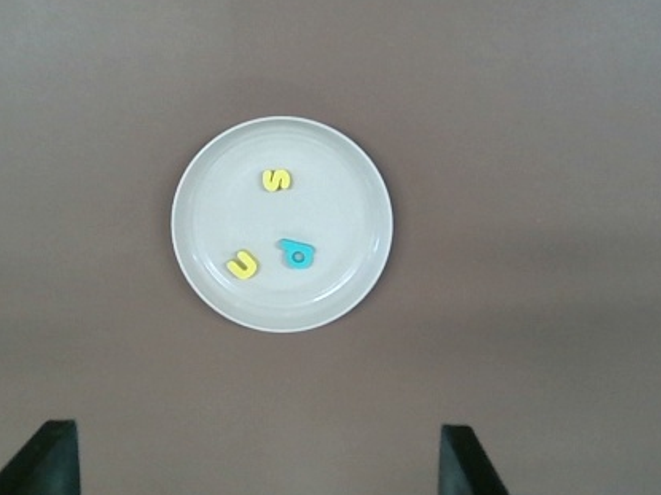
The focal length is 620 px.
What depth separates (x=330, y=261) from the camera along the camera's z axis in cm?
57.8

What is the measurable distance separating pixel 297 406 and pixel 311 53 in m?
0.34

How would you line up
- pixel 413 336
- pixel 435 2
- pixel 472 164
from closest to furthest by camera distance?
1. pixel 435 2
2. pixel 472 164
3. pixel 413 336

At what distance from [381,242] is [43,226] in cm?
31.6

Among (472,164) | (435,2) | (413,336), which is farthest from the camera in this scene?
(413,336)

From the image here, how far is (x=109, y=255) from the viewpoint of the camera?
0.58 meters

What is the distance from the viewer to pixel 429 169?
566 mm

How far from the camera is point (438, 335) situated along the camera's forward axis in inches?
23.73

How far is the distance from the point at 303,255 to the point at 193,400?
0.18 metres

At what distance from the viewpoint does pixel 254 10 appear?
20.81 inches

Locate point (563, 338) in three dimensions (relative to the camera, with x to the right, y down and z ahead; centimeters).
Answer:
(22.3, 8.7, 60.7)

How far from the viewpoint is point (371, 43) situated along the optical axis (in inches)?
21.19

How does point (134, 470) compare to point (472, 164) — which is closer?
point (472, 164)

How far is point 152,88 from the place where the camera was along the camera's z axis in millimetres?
542

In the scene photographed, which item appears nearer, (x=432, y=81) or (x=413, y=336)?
(x=432, y=81)

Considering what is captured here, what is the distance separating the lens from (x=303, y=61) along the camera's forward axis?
540 millimetres

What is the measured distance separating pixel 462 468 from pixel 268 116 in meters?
0.46

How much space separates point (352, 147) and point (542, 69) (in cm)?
18.4

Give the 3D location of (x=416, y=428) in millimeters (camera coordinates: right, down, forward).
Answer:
(85, 179, 625)

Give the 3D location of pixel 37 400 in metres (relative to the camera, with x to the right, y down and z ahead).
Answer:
(-0.293, 0.152, 0.609)

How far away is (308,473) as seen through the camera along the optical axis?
634 millimetres

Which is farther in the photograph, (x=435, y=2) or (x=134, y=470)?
(x=134, y=470)

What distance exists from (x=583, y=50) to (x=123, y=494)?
61.9 cm
